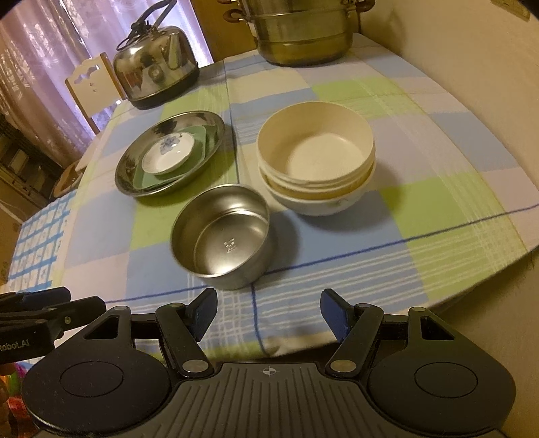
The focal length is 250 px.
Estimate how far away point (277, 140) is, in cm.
26.2
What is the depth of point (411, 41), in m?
0.402
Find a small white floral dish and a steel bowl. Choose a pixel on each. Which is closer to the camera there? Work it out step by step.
Small white floral dish: at (168, 156), depth ≈ 40.8 cm
Steel bowl: at (222, 236), depth ≈ 29.7 cm
Comparison: 29.7 < 40.8
Closer to the camera: steel bowl
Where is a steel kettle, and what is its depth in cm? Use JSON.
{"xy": [155, 74], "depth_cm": 48.7}
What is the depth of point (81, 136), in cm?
144.7
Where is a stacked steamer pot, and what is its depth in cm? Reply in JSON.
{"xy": [303, 30], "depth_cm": 41.1}
